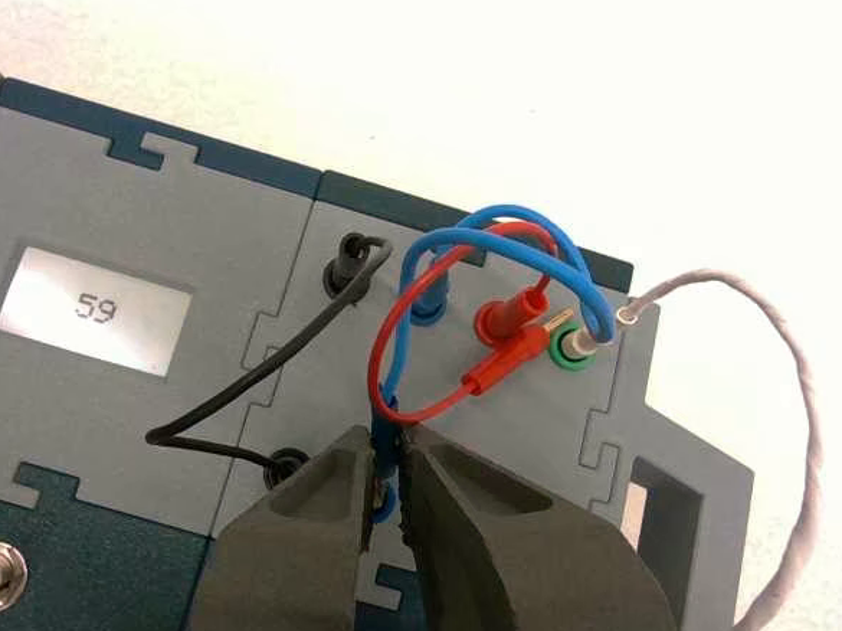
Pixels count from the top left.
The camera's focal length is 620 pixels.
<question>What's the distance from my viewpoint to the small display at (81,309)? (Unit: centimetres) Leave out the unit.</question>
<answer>17</answer>
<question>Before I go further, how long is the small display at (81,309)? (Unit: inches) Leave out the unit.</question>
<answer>2</answer>
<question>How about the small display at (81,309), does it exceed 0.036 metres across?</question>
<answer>No</answer>
